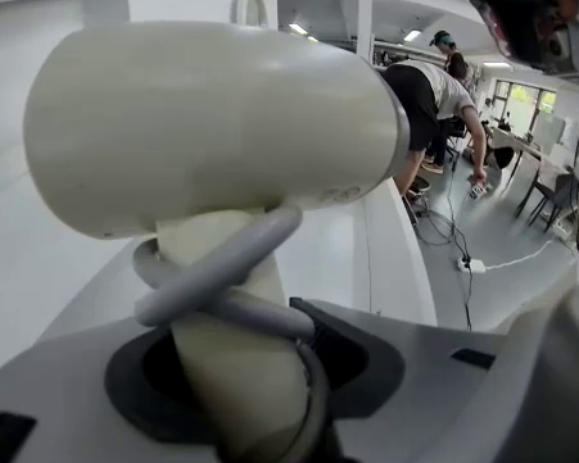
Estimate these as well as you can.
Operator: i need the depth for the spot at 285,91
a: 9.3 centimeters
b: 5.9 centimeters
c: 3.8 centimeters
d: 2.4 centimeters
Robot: b
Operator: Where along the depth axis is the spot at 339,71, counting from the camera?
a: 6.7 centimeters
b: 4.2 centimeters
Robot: a
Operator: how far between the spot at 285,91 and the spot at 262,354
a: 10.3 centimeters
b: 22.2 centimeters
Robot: a
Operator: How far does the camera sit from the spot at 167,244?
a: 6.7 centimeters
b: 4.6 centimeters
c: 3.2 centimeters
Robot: a
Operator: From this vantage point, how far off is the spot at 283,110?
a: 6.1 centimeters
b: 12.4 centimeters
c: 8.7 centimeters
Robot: a
